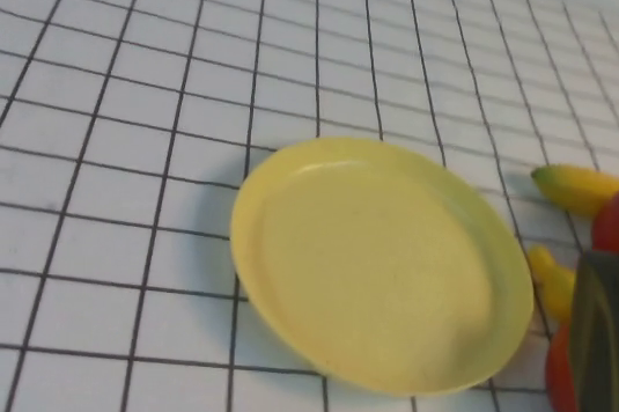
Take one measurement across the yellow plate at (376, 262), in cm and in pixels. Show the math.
Physical span ≈ 18.4 cm
Opposite edges: (260, 164), (500, 370)
Span in the image = √((500 − 260)² + (370 − 164)²) = 316 px
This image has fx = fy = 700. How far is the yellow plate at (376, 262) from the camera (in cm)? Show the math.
Distance from the camera = focal length × physical span / span in the image = 700 × 18.4 / 316 = 40.8 cm
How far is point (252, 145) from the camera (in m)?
0.457
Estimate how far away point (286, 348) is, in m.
0.359
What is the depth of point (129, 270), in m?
0.364
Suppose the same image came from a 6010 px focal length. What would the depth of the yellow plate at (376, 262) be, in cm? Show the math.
Distance from the camera = focal length × physical span / span in the image = 6010 × 18.4 / 316 = 349.9 cm
